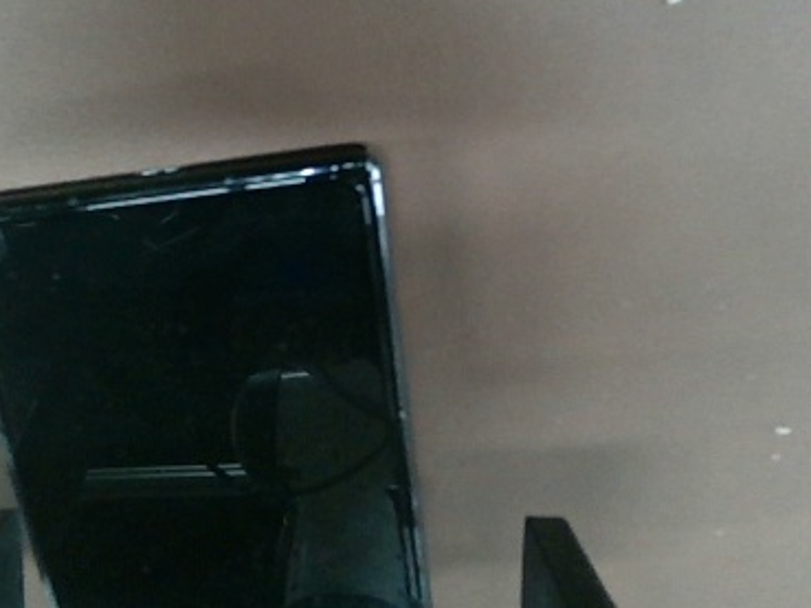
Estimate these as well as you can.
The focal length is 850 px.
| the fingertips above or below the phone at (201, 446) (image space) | Below. |
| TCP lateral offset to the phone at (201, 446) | 13 mm left. |
